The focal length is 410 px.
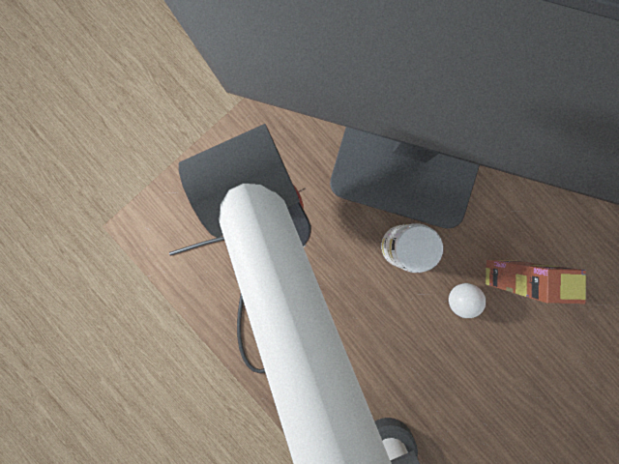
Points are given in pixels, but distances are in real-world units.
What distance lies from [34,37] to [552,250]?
71.94 inches

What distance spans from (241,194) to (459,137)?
0.942 feet

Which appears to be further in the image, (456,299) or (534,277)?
(456,299)

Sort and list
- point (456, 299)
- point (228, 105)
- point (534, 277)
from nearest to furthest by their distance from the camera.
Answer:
point (534, 277) → point (456, 299) → point (228, 105)

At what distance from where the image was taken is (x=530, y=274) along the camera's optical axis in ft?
1.668

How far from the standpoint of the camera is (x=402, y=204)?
0.642 metres

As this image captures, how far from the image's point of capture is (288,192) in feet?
0.922

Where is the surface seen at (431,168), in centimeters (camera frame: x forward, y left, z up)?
(64.1, -19.3, 10.0)

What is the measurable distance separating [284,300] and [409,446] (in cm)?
50.6

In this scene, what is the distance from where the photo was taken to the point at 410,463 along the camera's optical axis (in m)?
0.526

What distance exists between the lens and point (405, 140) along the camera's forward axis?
51.7cm

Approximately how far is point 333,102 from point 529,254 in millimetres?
416

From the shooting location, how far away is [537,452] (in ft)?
2.108

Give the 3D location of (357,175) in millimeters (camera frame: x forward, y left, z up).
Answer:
(645, -76, 90)

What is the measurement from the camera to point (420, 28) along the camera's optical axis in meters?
0.261

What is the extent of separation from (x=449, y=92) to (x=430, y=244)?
0.773ft

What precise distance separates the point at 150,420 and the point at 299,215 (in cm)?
141.8

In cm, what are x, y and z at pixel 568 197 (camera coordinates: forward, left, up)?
(64.3, -41.1, 5.4)

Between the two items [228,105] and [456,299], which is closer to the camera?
[456,299]

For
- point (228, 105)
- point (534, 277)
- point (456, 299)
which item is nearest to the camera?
point (534, 277)

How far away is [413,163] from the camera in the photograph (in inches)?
25.27

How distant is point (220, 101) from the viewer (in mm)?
1491

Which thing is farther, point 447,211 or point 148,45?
point 148,45
